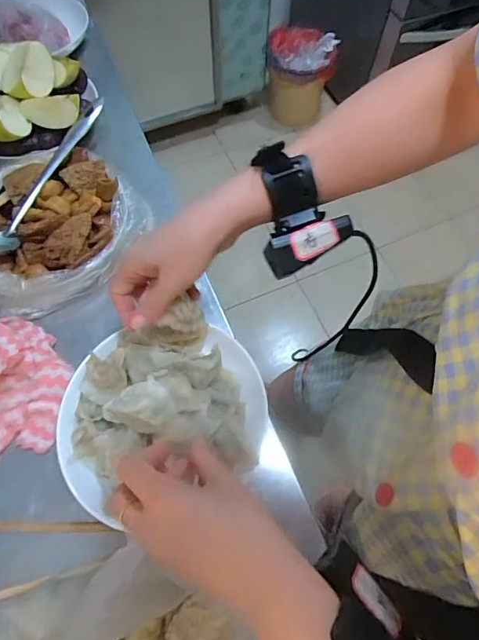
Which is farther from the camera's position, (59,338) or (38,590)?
(59,338)

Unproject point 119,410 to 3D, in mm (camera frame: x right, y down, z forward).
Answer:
(-95, 69, 372)

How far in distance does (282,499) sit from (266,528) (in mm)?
135

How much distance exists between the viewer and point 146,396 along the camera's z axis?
371 mm

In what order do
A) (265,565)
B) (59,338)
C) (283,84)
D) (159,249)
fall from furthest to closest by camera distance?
(283,84) → (59,338) → (159,249) → (265,565)

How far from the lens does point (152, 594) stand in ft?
1.076

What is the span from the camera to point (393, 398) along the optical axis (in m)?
0.332

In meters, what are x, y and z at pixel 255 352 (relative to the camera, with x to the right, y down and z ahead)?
(0.050, 0.086, 1.298)

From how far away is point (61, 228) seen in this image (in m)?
0.472

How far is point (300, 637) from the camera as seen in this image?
9.70 inches

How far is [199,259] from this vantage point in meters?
0.328

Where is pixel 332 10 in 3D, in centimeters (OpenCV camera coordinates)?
(31.8, -106.4, 136.5)

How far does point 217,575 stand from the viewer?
0.891 feet

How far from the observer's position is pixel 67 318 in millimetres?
485

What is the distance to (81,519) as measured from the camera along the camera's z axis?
0.410 metres

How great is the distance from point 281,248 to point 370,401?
139 mm

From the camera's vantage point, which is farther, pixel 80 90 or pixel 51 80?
pixel 80 90

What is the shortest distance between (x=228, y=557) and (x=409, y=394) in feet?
0.521

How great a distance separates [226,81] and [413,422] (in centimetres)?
151.3

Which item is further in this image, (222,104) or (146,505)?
(222,104)

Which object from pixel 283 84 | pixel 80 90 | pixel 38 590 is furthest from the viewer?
pixel 283 84

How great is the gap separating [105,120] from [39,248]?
0.240 metres

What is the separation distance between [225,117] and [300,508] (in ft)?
5.078
